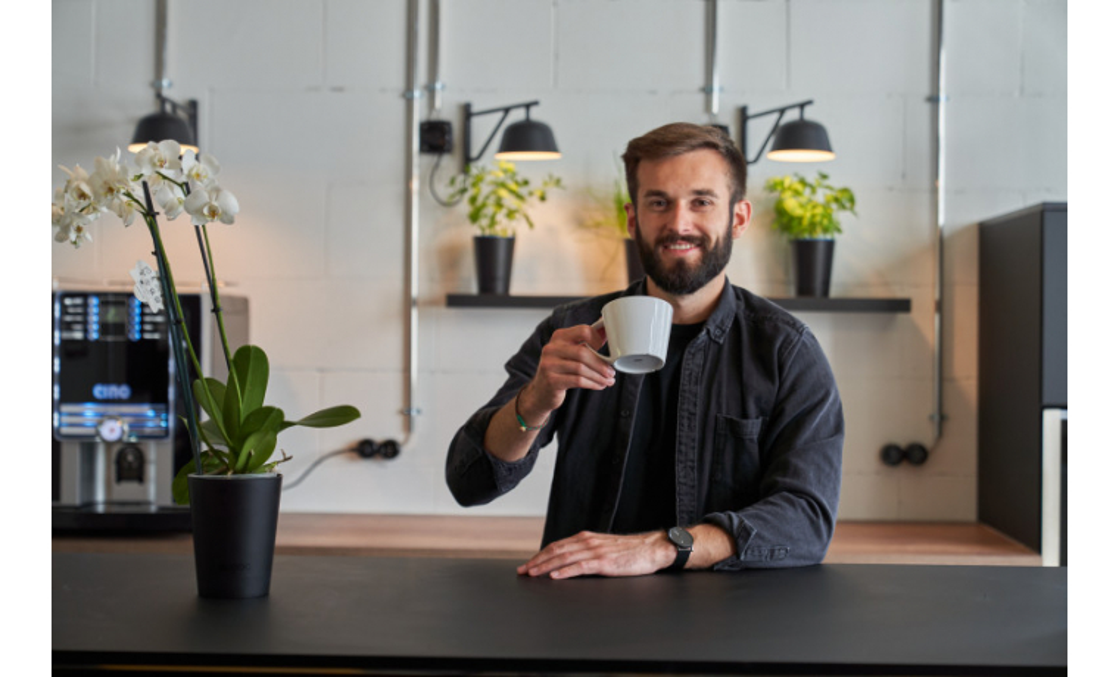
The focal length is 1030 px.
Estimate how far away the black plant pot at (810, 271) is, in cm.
274.8
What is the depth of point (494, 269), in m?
2.758
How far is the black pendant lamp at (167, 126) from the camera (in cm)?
263.5
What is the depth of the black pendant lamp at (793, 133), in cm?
263.7
